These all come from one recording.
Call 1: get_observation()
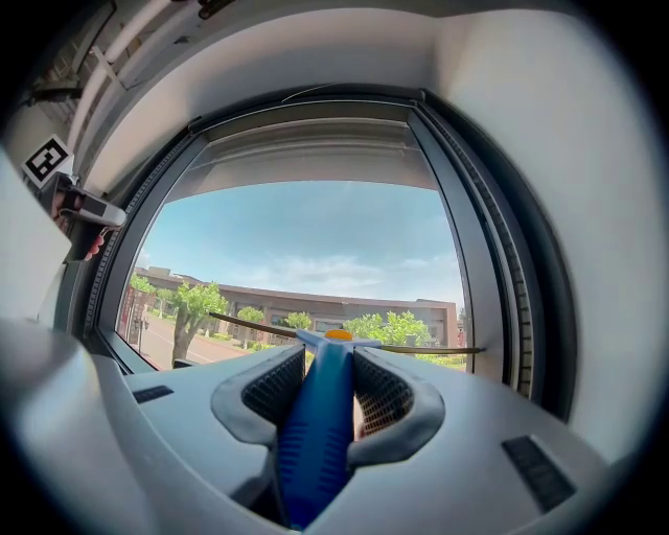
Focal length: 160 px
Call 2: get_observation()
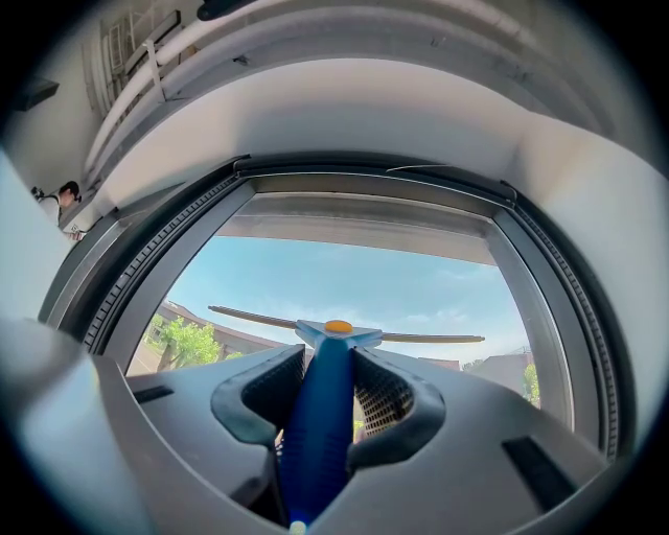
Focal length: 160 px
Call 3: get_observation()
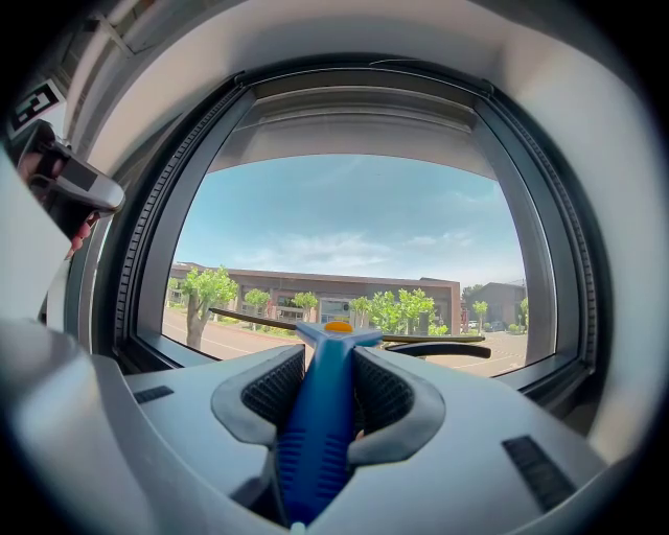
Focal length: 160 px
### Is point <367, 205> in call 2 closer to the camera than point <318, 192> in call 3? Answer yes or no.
no

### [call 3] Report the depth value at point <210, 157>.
about 279 mm

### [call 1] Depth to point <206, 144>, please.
about 440 mm

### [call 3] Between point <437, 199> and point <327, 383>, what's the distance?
about 420 mm

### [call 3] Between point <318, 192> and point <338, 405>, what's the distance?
about 388 mm

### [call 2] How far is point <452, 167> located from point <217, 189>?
about 591 mm

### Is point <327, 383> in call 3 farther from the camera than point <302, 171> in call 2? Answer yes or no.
no

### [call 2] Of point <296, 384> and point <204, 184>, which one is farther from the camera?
point <204, 184>

